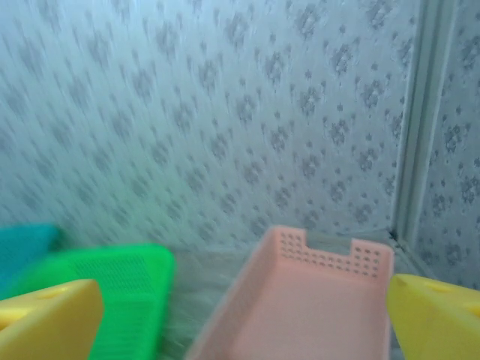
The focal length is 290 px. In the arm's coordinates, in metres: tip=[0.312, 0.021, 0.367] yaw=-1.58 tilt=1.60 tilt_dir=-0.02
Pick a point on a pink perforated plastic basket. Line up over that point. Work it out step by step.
Pink perforated plastic basket: pixel (301, 303)
Spot straight below the gripper: below the image
Error right in the image ≈ 0.050 m
Error up in the image ≈ 0.291 m
Image right, in the arm's axes = (cos(yaw), sin(yaw)) = (cos(-1.58), sin(-1.58)) = (-0.009, -1.000)
Image up, in the arm's axes = (-sin(yaw), cos(yaw)) = (1.000, -0.009)
Move = error right · image right + error up · image up = 0.050 · (-0.009, -1.000) + 0.291 · (1.000, -0.009) = (0.291, -0.053) m
New position = tip + move = (0.312, 0.021) + (0.291, -0.053) = (0.603, -0.032) m
Distance to move = √(0.291² + (-0.053)²) = 0.296 m
Lined up before the move (within 0.02 m)? 0.296 ≥ 0.02, so no
